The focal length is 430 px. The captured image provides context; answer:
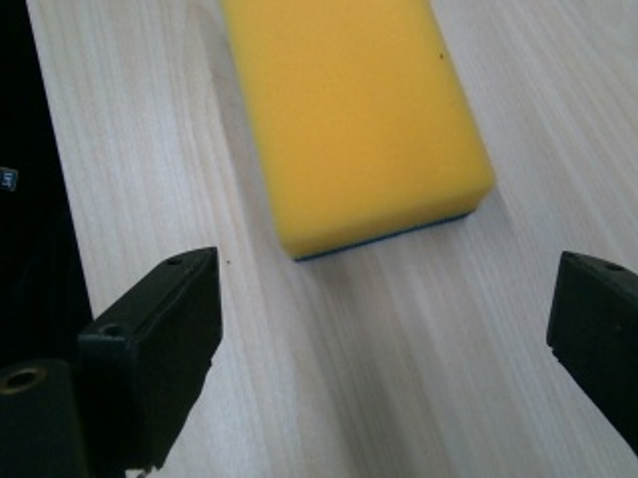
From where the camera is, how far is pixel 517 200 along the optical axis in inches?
6.37

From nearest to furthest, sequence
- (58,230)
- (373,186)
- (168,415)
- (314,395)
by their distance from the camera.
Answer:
(168,415) → (373,186) → (314,395) → (58,230)

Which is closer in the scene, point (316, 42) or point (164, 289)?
point (164, 289)

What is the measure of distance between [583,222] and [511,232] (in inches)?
1.08

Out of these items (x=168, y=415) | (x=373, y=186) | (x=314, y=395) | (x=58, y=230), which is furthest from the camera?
(x=58, y=230)

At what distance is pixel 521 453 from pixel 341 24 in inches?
6.21

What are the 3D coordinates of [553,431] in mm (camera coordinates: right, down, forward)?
(81, 66, 145)

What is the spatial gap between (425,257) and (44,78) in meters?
0.175

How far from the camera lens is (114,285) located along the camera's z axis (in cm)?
16.8

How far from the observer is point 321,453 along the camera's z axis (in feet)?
0.492

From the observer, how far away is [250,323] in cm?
16.1

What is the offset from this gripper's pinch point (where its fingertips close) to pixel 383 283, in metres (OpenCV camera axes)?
(0.009, 0.010, 0.048)

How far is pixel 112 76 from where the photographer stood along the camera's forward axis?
18.7 cm

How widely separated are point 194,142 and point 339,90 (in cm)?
6.9

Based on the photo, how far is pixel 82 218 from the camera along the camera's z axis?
174mm

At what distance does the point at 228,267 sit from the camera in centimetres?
16.6

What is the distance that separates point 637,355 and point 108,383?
3.25 inches

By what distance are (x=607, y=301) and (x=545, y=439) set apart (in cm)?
9.5

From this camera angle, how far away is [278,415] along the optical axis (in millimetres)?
154

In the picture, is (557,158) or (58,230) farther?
(58,230)

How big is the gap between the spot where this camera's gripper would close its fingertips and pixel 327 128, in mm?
50

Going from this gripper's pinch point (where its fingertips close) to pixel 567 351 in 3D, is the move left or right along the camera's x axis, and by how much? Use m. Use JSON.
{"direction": "right", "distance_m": 0.036}

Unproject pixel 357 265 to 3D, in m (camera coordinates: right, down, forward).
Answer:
(0.015, 0.010, 0.162)

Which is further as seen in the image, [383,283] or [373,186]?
[383,283]

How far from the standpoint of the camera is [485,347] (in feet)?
0.499

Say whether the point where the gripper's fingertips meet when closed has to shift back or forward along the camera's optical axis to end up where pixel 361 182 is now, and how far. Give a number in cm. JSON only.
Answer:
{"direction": "forward", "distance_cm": 2.1}

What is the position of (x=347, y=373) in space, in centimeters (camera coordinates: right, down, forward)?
(1.0, 4.8, 15.5)
